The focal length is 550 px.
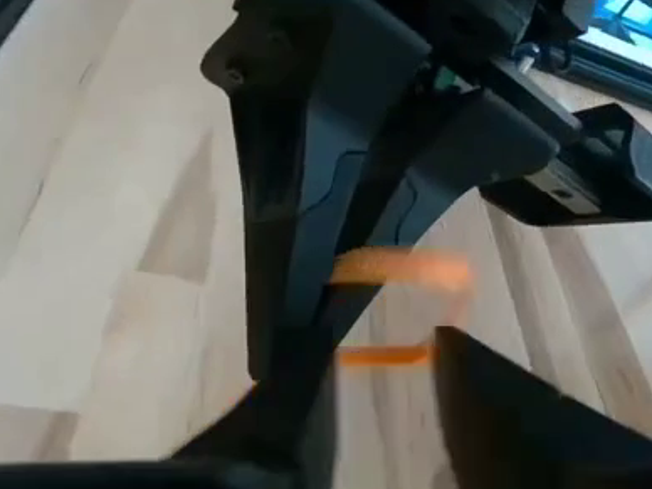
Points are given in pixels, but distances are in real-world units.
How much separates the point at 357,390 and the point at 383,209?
154 millimetres

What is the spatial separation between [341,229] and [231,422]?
6.4 centimetres

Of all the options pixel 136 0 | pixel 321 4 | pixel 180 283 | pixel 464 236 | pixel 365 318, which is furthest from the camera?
pixel 136 0

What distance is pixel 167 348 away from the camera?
234mm

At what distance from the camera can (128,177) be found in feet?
0.94

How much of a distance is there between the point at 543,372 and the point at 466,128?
0.744 feet

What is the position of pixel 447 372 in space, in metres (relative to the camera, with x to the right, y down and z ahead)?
(0.020, 0.021, 0.090)

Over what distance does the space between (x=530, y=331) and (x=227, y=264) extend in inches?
7.08

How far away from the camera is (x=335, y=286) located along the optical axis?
0.385 ft

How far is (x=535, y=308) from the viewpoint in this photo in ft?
1.09

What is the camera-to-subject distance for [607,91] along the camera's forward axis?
593mm

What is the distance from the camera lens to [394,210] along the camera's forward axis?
0.12m

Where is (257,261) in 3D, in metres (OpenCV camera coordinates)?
(-0.015, 0.004, 0.119)

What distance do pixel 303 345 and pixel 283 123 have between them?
54 mm

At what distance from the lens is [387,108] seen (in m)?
0.11

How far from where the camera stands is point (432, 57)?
4.87 inches

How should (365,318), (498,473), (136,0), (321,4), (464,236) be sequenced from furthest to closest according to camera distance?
1. (136,0)
2. (464,236)
3. (365,318)
4. (321,4)
5. (498,473)

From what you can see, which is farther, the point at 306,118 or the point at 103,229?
the point at 103,229

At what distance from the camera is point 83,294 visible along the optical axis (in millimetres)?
236

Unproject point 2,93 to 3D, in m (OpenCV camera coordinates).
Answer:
(-0.172, -0.080, 0.293)

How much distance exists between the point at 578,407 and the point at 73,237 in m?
0.24

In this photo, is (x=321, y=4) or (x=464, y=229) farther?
(x=464, y=229)

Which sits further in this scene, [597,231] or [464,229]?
[597,231]
